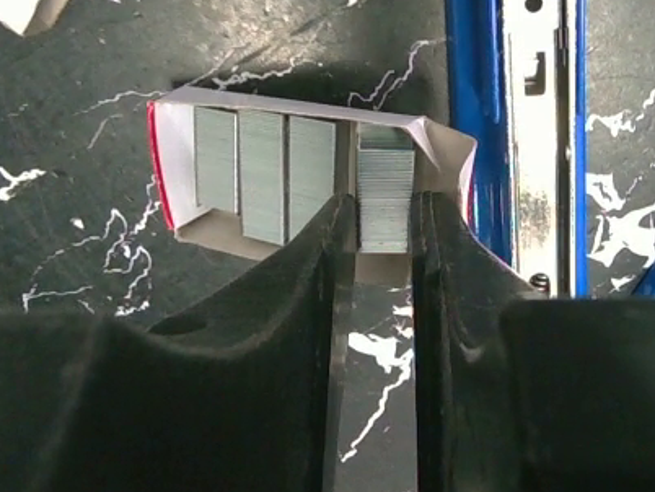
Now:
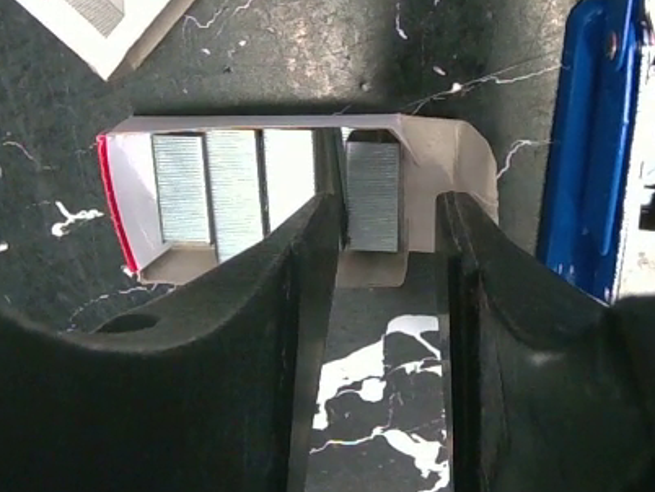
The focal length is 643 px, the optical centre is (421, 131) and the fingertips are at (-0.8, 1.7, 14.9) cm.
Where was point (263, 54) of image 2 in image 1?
out of view
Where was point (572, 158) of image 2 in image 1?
[465, 49]
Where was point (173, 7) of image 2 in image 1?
out of view
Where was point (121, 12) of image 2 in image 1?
out of view
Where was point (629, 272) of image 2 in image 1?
[522, 135]
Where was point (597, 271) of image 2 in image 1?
[496, 141]
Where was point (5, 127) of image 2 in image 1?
out of view
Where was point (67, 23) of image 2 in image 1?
out of view
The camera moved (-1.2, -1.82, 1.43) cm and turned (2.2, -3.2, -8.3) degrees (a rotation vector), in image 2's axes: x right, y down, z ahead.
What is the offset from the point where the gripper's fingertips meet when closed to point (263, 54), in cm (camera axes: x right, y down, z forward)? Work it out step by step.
In image 1: out of view, so can't triangulate
Depth: about 15.0 cm
Right of the camera = (x - centre x) * depth / focal length = (263 - 421) * 15.0 / 643 = -3.7 cm
Down from the camera = (y - centre y) * depth / focal length = (54 - 131) * 15.0 / 643 = -1.8 cm
Offset = (right, down, depth) - fingertips = (-3.7, -1.8, 15.0) - (-0.8, 1.7, 14.9) = (-2.9, -3.5, 0.1) cm
Between the fingers? no
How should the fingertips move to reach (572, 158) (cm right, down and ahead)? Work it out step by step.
In image 1: (465, 49)
Lens distortion: small
Corrected for the turn = (465, 49) rotated by (-2.2, 3.2, 8.3) degrees = (511, 83)
Parallax in y = 83 - 158 = -75 px
Pixels from centre = 83 - 131 = -48 px
Depth = (focal length * move down - pixels from centre * move ahead) / parallax = (643 * (-1.82) - (-48) * 1.43) / (-75) = (-1170.26 - (-68.64)) / (-75) = -1101.62 / (-75) = 14.7 cm
Right of the camera = (x - centre x) * depth / focal length = (572 - 421) * 14.7 / 643 = 3.5 cm
Down from the camera = (y - centre y) * depth / focal length = (158 - 131) * 14.7 / 643 = 0.6 cm
Offset = (right, down, depth) - fingertips = (3.5, 0.6, 14.7) - (-0.8, 1.7, 14.9) = (4.3, -1.1, -0.2) cm
Between the fingers? maybe
